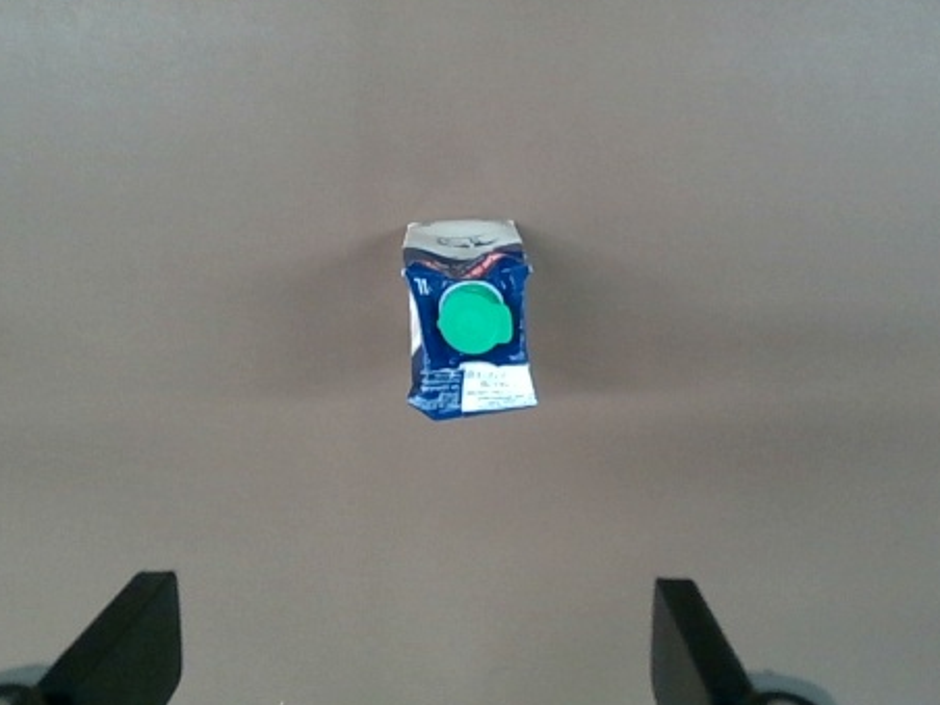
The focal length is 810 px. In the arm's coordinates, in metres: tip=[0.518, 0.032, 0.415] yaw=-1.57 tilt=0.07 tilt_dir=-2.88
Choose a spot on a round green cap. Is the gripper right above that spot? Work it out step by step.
Round green cap: pixel (475, 321)
Going straight down, the gripper lands at: (441, 342)
Error right in the picture: about 0.017 m
Error up in the picture: about 0.012 m
Picture right, in the arm's axes = (cos(yaw), sin(yaw)) = (cos(-1.57), sin(-1.57)) = (0.001, -1.000)
Picture up, in the arm's axes = (-sin(yaw), cos(yaw)) = (1.000, 0.001)
Move = error right * picture right + error up * picture up = 0.017 * (0.001, -1.000) + 0.012 * (1.000, 0.001) = (0.012, -0.017) m
Target = tip + move = (0.518, 0.032) + (0.012, -0.017) = (0.530, 0.015) m
Distance to move = sqrt(0.012^2 + (-0.017)^2) = 0.021 m
Lined up (within 0.02 m)? 0.021 >= 0.02, so no
